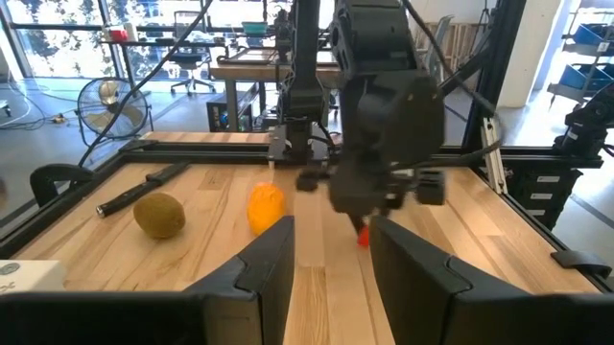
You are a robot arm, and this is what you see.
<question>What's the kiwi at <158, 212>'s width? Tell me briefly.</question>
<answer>Best guess: 6.7 cm.</answer>
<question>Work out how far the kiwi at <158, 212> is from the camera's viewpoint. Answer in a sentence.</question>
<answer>It's 41.3 cm away.</answer>
